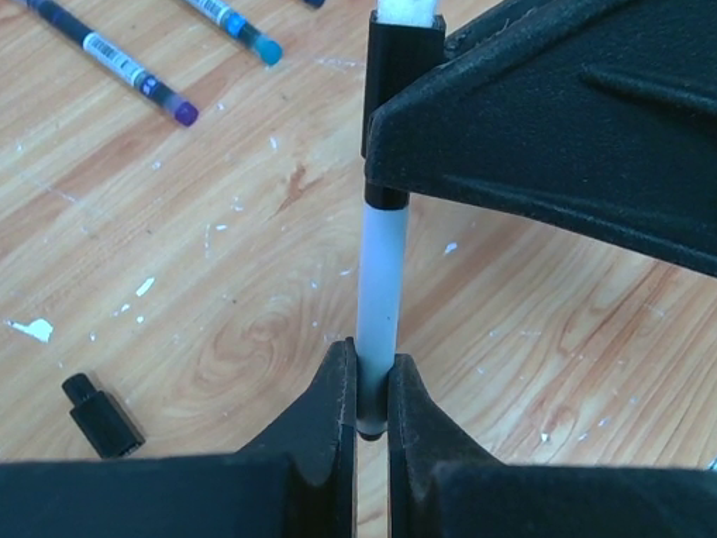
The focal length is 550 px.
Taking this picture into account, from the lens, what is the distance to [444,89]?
3.36 inches

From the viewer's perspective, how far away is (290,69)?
0.26 meters

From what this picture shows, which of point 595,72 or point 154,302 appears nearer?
point 595,72

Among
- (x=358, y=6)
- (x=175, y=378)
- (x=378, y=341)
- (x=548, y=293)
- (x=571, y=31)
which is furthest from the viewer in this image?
(x=358, y=6)

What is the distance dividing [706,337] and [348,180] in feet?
0.56

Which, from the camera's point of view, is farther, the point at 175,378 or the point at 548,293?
the point at 548,293

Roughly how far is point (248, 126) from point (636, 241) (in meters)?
0.19

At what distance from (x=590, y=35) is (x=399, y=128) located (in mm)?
31

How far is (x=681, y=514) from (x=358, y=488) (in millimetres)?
43

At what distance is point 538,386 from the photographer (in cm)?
21.7

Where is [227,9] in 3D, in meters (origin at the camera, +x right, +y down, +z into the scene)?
(-0.060, -0.118, 0.257)

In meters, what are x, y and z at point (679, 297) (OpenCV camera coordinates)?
(0.141, 0.013, 0.236)

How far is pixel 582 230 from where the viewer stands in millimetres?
91

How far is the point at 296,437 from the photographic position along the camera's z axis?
0.09m

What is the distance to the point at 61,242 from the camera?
0.729 ft

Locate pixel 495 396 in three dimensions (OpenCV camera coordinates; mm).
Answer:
(54, 51, 214)

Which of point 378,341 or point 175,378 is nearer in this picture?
point 378,341

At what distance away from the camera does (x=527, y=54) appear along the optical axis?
0.08 meters

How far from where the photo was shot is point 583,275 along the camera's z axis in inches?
9.28

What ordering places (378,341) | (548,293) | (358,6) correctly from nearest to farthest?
(378,341) < (548,293) < (358,6)

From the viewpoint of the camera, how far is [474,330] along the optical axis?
0.22 meters

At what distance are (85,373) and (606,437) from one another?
202 mm

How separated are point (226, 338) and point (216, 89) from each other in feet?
0.38
